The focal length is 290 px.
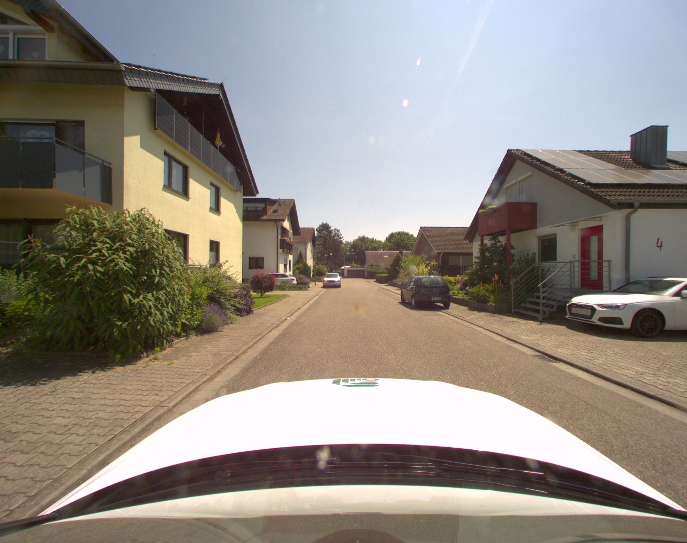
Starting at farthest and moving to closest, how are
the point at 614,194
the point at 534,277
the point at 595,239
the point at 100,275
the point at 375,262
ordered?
the point at 375,262 > the point at 534,277 > the point at 595,239 > the point at 614,194 > the point at 100,275

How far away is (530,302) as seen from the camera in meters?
10.9

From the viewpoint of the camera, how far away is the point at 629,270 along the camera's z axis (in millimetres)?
8606

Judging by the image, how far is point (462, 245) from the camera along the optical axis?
2673 cm

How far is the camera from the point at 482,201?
16312 mm

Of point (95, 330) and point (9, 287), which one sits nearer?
point (95, 330)

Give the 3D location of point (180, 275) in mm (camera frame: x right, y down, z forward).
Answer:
(-3439, 83, 6182)

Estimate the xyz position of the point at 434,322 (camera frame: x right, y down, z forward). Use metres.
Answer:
(2.77, 1.52, 8.61)

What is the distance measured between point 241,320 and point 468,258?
80.6ft

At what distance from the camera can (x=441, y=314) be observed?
10509 mm

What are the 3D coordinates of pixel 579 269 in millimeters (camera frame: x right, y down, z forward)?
(8573, -57, 10152)

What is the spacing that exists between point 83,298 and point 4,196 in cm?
609

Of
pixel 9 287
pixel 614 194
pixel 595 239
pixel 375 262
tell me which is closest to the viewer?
pixel 9 287

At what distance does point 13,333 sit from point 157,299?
2821mm

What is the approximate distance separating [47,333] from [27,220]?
6123mm

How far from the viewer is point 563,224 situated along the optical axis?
1079 cm

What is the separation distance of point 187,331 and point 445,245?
2431 cm

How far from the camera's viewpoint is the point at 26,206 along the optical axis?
843 cm

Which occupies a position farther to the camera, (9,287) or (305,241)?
(305,241)

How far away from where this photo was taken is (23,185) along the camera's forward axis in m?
6.80

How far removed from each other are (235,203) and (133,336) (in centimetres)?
1343

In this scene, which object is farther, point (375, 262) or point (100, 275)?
point (375, 262)

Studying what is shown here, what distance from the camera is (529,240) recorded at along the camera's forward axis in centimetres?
1290
